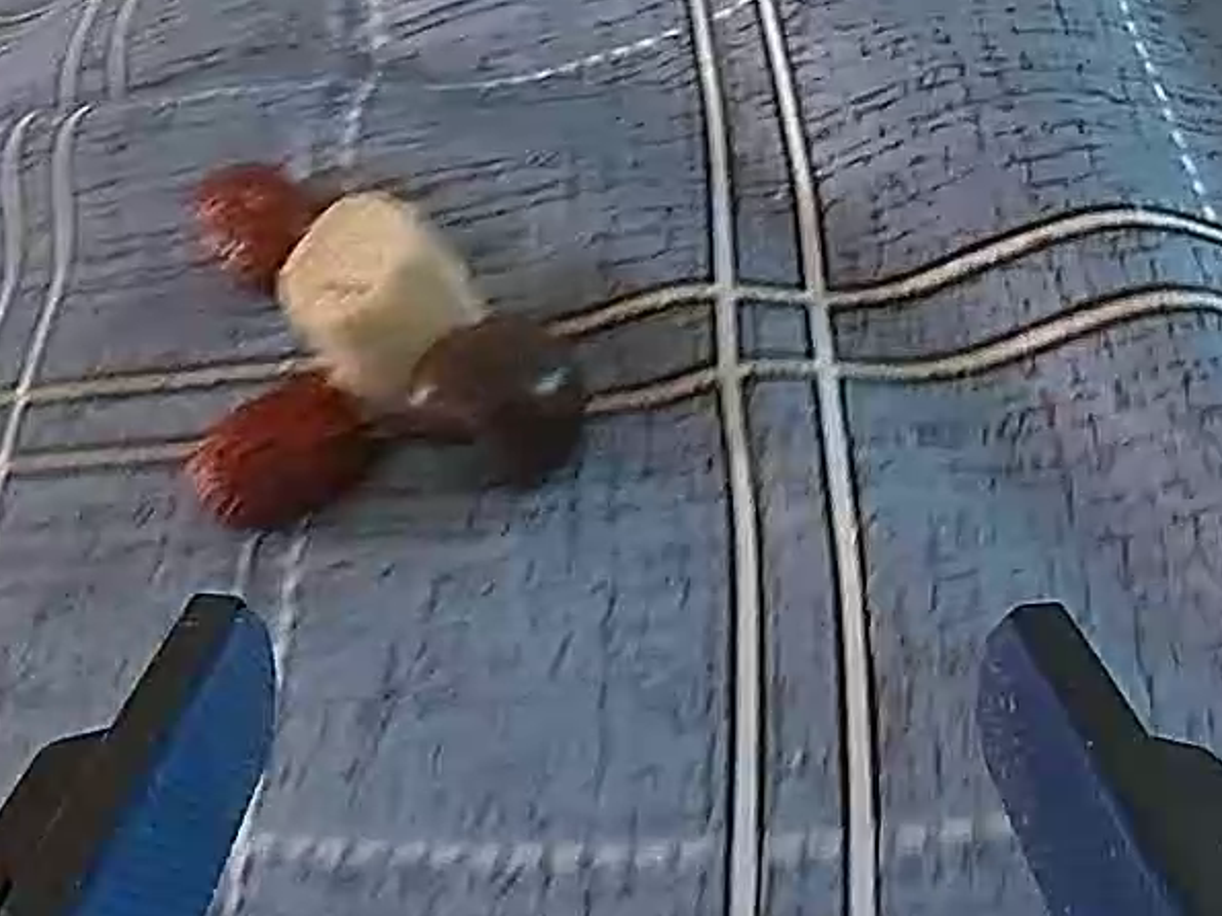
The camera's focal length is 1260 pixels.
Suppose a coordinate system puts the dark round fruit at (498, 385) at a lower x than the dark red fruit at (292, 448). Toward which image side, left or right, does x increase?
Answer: Left.
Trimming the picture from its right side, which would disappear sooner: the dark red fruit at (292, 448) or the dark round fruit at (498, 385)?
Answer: The dark round fruit.
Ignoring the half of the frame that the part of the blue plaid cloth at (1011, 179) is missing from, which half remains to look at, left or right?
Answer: Right.
